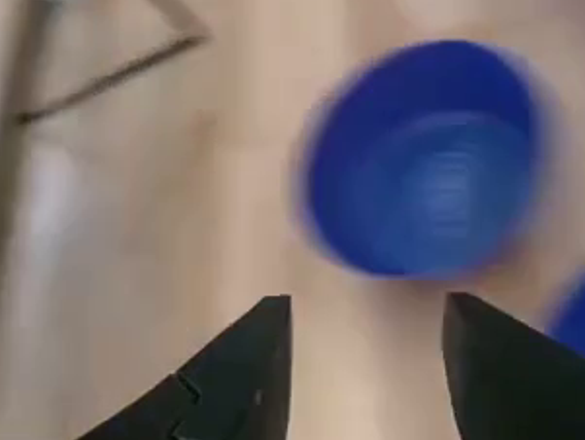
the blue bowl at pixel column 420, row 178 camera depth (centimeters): 33.1
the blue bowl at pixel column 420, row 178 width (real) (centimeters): 11.2
